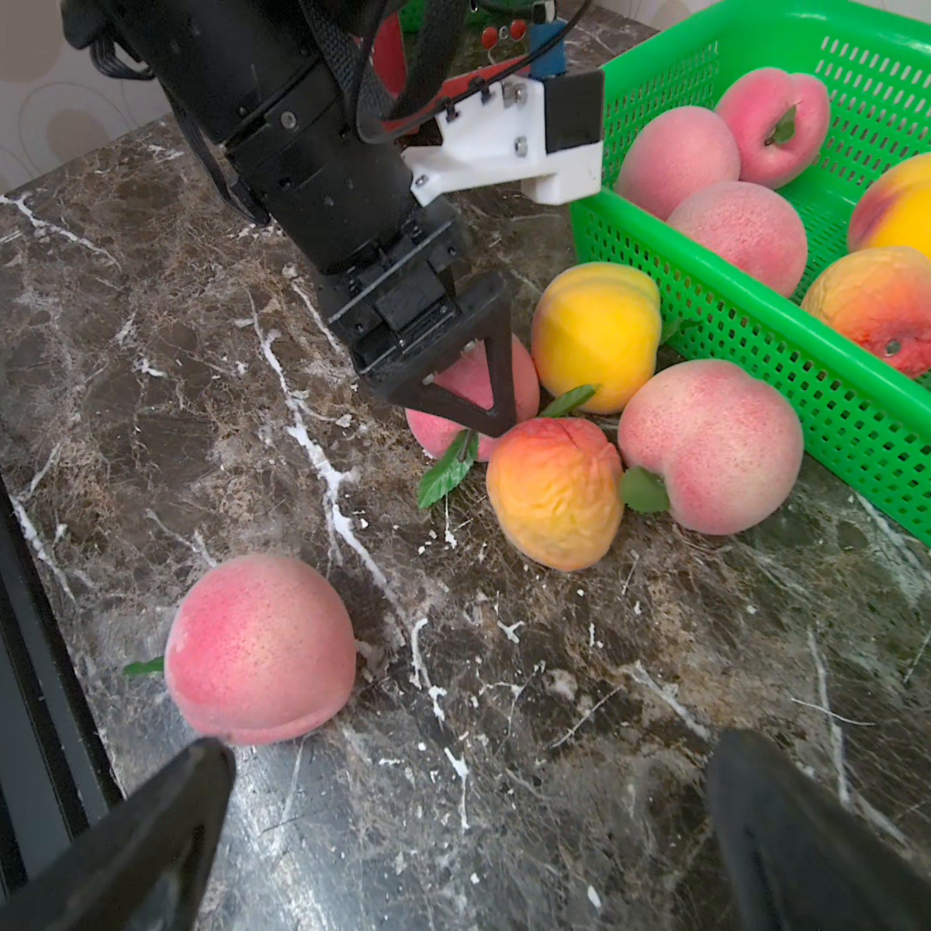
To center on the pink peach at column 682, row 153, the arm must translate right.
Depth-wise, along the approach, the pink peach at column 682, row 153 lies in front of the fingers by 31 centimeters.
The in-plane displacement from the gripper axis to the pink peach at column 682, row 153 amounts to 13 centimeters right and 10 centimeters up.
